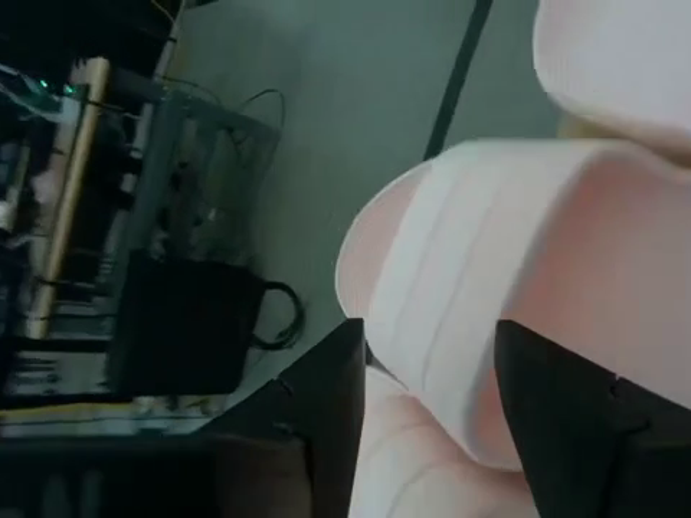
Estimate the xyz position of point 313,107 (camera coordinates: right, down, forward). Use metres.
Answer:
(-0.157, -0.762, 2.367)

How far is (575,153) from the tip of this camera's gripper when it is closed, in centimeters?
6.4

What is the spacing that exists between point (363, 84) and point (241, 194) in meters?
1.061

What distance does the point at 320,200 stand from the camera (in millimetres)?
2163

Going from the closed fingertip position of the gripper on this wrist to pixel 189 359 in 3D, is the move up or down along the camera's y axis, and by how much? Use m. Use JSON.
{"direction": "down", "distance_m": 0.446}

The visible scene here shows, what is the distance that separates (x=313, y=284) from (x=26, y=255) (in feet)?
4.654

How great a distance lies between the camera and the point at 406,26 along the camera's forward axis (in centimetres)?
192.2

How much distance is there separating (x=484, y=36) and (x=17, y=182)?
7.153 feet

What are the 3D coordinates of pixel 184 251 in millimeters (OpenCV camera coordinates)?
(-900, -45, 2730)

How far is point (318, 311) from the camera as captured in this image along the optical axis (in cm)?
201.8

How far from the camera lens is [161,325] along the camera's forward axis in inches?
84.54

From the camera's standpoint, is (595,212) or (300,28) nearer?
(595,212)

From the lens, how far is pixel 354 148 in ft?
6.704

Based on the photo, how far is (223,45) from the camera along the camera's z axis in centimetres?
343.6

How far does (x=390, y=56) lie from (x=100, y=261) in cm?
172.5

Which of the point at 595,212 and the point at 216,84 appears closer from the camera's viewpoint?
the point at 595,212

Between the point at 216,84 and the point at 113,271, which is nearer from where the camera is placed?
the point at 113,271

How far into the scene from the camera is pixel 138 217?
2.348 meters

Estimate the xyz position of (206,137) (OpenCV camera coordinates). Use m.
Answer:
(-0.786, -0.695, 2.748)

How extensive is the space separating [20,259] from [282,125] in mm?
1442

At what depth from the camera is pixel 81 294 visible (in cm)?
237.1

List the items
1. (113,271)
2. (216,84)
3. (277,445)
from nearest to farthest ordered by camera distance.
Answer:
(277,445)
(113,271)
(216,84)

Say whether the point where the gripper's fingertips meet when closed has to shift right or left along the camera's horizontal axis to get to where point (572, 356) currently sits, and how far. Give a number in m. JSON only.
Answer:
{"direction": "right", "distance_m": 0.020}

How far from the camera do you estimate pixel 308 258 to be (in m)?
2.147

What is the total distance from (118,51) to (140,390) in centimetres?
311.7

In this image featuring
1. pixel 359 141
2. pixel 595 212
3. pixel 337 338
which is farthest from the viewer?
pixel 359 141

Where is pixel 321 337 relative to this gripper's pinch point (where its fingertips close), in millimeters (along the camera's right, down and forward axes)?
(-116, 310, 1869)
